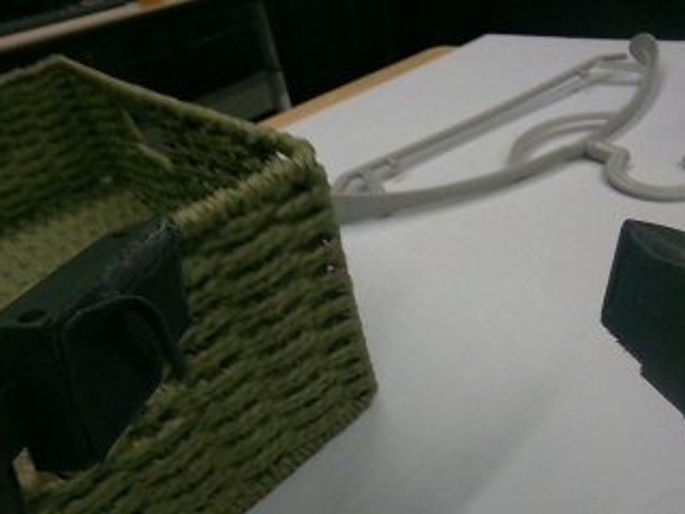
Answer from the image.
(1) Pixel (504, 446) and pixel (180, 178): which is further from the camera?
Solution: Pixel (180, 178)
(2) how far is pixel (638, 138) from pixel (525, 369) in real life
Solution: ~257 mm
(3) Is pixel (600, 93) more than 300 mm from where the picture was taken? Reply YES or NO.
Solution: YES
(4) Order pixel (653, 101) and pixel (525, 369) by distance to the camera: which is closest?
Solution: Pixel (525, 369)
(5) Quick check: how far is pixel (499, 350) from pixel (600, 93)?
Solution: ~353 mm
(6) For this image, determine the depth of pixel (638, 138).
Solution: ~350 mm
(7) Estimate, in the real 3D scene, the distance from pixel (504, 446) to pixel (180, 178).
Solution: ~210 mm
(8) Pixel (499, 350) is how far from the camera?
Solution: ~210 mm
